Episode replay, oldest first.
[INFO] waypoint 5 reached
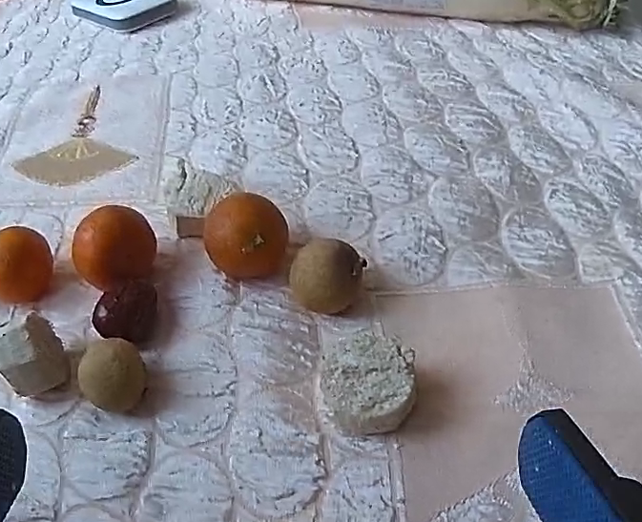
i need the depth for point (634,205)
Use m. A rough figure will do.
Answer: 0.26
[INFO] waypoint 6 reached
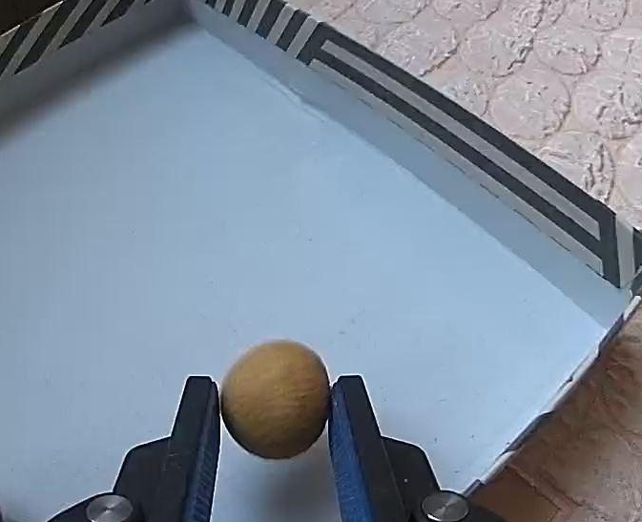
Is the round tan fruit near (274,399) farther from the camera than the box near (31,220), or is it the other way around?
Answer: box
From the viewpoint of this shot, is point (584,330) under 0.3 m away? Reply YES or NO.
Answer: YES
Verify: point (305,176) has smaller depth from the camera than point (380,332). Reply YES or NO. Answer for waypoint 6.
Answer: NO
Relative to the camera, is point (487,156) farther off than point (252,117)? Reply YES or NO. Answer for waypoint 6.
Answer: NO
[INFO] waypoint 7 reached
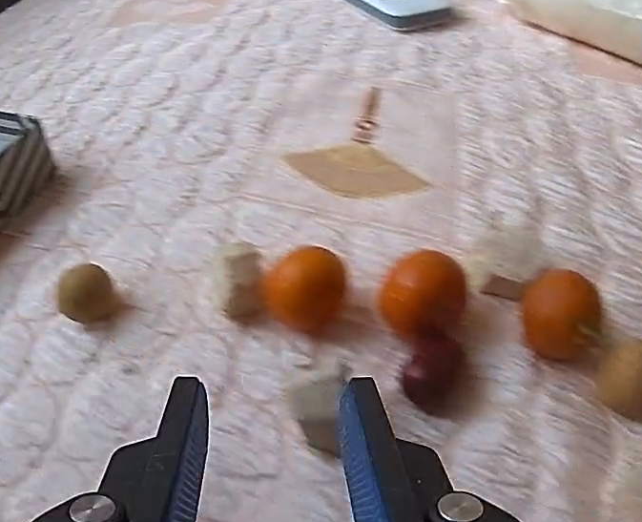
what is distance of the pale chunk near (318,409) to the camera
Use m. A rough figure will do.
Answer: 0.18
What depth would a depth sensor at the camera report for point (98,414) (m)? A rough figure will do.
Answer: 0.20
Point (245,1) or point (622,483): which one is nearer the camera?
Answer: point (622,483)
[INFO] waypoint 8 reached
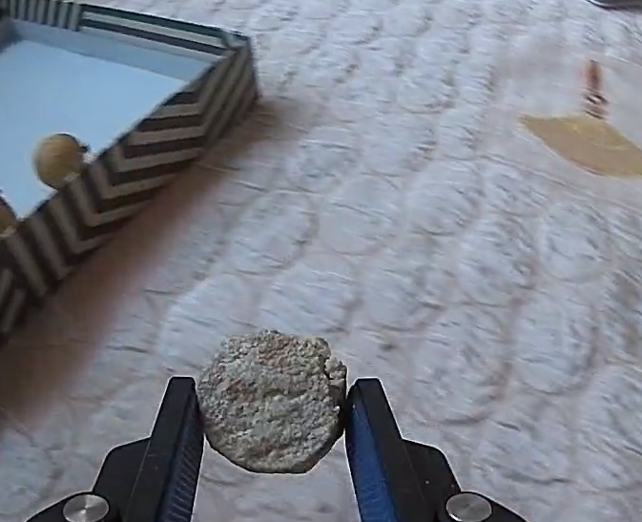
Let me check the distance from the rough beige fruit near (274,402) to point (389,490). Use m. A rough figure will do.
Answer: 0.03
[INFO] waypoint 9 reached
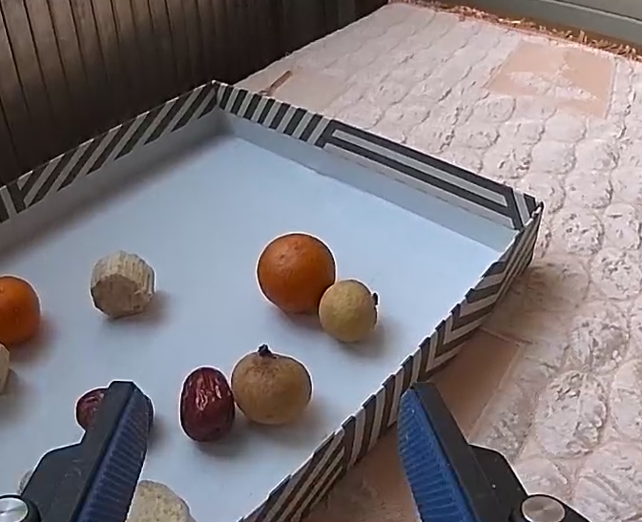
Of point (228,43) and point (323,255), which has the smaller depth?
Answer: point (323,255)
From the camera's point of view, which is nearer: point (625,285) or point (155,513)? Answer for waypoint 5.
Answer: point (155,513)
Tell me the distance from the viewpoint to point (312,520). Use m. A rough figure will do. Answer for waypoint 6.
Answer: 0.13
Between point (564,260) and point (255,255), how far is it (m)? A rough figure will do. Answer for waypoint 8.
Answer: 0.12
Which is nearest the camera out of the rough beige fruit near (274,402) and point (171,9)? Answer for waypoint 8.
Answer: rough beige fruit near (274,402)
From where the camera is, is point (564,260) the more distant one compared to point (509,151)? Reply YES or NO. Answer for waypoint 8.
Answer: NO
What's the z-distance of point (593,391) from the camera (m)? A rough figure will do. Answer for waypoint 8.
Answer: 0.17
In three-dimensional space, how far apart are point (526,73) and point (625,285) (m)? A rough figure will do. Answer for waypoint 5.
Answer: 0.17
